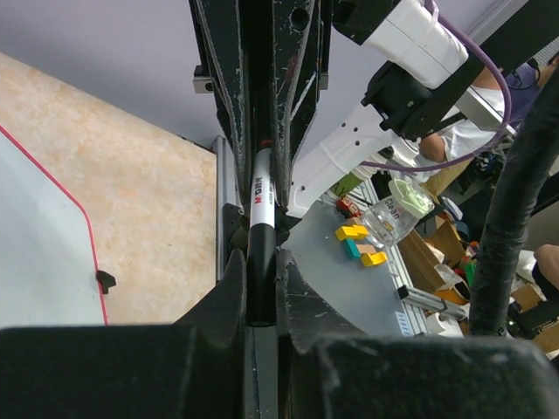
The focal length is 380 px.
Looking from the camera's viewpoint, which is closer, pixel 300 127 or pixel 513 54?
pixel 300 127

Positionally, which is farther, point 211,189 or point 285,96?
point 211,189

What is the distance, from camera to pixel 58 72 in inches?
27.69

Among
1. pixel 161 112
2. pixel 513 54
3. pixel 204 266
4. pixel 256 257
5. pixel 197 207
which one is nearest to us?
pixel 256 257

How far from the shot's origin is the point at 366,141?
20.47 inches

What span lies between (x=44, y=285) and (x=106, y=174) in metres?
0.317

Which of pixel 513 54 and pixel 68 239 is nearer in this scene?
pixel 68 239

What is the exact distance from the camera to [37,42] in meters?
0.659

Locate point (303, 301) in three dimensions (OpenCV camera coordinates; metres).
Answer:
(0.006, 0.022, 0.091)

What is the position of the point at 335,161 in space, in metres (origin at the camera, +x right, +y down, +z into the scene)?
(0.080, -0.068, 0.542)

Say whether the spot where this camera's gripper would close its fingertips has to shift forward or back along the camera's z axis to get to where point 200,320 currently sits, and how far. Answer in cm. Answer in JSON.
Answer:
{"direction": "back", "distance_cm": 7.1}

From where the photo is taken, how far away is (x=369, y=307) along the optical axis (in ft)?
2.745

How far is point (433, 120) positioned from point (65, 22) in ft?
2.078

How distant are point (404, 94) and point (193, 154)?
1.484 feet

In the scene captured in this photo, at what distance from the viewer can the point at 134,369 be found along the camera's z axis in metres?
0.031

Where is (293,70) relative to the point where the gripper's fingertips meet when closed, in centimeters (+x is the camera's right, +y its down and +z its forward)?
(1.2, -8.1, 1.7)

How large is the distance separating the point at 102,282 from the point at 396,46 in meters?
0.426

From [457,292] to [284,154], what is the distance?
1.682 metres

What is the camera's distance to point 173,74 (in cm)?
75.0

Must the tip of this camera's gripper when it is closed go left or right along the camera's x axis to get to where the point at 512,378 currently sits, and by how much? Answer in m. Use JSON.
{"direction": "right", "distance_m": 0.024}

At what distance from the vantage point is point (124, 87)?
75.0 cm

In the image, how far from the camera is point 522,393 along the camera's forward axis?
1.19 inches

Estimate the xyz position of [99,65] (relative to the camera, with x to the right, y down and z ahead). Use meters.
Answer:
(-0.348, -0.277, 0.710)

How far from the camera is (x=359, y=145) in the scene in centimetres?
52.5

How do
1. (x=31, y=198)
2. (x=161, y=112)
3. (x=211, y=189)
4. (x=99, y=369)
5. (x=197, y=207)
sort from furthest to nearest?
(x=161, y=112), (x=211, y=189), (x=197, y=207), (x=31, y=198), (x=99, y=369)

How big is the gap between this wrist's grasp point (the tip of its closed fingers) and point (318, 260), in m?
0.691

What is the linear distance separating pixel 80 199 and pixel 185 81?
34.6 centimetres
